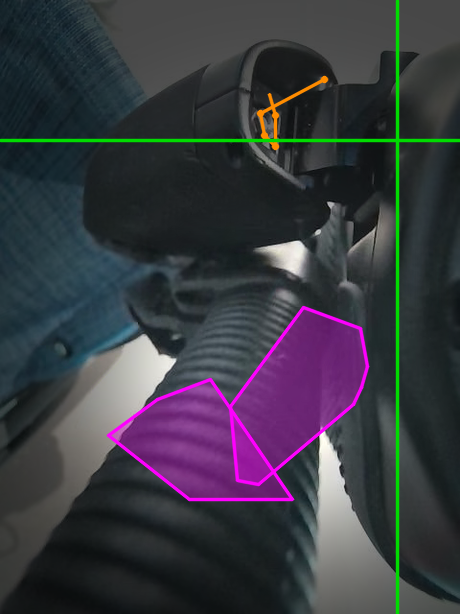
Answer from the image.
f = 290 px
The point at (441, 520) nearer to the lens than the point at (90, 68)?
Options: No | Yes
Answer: Yes
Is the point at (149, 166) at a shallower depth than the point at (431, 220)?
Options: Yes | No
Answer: No
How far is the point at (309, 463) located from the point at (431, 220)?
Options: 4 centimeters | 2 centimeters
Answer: 4 centimeters
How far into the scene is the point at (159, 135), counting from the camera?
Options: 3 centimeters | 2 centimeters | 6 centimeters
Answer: 6 centimeters
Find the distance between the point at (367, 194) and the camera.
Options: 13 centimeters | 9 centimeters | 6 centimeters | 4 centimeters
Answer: 6 centimeters
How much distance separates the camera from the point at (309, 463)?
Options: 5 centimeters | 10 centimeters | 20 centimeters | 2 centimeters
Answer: 5 centimeters
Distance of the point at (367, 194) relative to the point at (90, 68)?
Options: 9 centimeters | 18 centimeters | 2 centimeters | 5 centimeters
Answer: 9 centimeters
